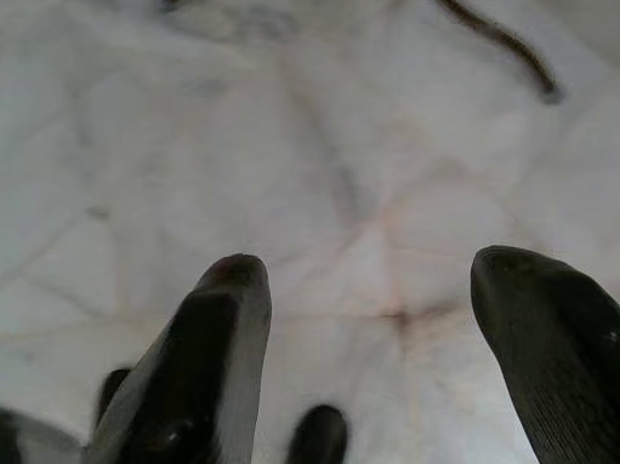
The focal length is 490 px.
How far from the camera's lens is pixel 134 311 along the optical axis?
0.69 meters

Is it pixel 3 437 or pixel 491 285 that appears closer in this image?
pixel 491 285

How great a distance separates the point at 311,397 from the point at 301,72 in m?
0.51

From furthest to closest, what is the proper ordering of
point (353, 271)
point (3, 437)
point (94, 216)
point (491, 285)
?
point (94, 216)
point (353, 271)
point (3, 437)
point (491, 285)

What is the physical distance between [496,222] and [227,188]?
409 millimetres

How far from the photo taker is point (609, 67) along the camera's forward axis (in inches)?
31.69

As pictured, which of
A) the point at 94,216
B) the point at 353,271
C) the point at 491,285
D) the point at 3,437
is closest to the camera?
the point at 491,285

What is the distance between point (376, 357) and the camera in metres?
0.65

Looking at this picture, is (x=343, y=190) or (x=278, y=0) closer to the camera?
(x=343, y=190)

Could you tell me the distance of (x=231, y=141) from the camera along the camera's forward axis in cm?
78.4

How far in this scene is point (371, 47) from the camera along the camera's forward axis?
81.1 centimetres

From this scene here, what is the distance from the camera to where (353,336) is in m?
0.66

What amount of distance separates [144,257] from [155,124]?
0.22 m

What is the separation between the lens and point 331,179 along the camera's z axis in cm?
74.8

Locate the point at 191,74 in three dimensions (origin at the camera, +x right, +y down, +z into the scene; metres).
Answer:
(-0.196, -0.259, 0.813)

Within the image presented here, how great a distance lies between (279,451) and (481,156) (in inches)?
20.53

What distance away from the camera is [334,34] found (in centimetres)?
81.8

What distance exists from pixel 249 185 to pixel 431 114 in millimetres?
312

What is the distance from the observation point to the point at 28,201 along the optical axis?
78.0 centimetres

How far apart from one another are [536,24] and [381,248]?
0.48 metres

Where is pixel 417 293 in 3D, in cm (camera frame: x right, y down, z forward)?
(14.8, 8.6, 67.1)

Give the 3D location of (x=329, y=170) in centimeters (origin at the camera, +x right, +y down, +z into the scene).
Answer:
(3.0, -9.4, 75.5)

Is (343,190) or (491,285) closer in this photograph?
(491,285)
